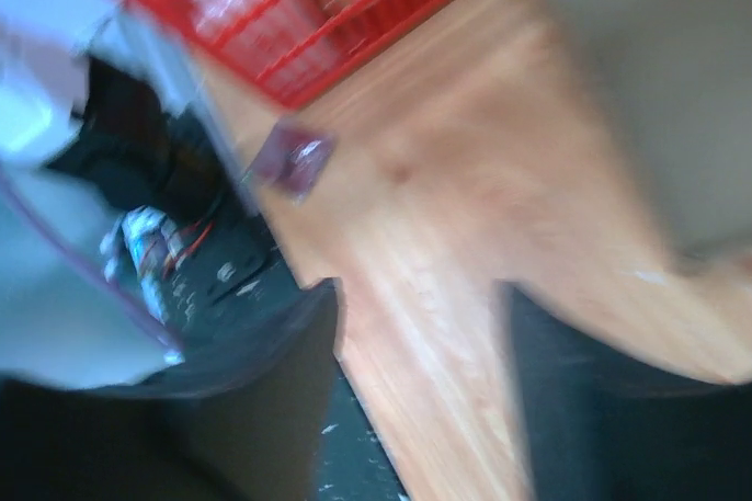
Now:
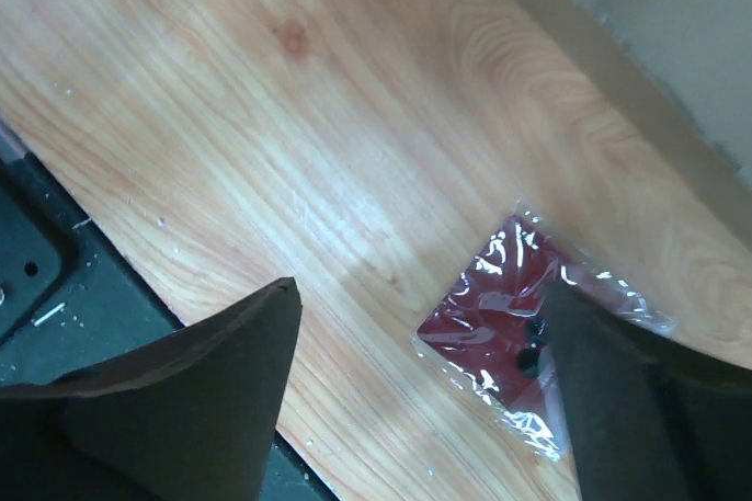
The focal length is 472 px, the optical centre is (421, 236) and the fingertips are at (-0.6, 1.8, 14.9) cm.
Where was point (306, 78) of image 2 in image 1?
[401, 193]
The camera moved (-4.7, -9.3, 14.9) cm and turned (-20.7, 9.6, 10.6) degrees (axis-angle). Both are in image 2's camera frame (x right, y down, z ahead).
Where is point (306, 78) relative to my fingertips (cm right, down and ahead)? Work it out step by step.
Same point in image 1: (401, 193)
Lens distortion: small
With the camera's turn undone = (401, 193) rotated by (20.7, -9.6, -10.6) degrees = (288, 17)
Parallax in y = 17 - 78 = -61 px
Pixels from centre = 17 - 236 = -219 px
Depth = (focal length × move down - pixels from centre × move ahead) / parallax = (472 × (-9.3) - (-219) × 14.9) / (-61) = (-4389.6 - (-3263.1)) / (-61) = -1126.5 / (-61) = 18.5 cm
Right of the camera = (x - centre x) × depth / focal length = (306 - 421) × 18.5 / 472 = -4.5 cm
Down from the camera = (y - centre y) × depth / focal length = (78 - 236) × 18.5 / 472 = -6.2 cm
Offset = (right, down, depth) - fingertips = (-4.5, -6.2, 18.5) - (-0.6, 1.8, 14.9) = (-3.9, -8.0, 3.6) cm
Between the fingers? no
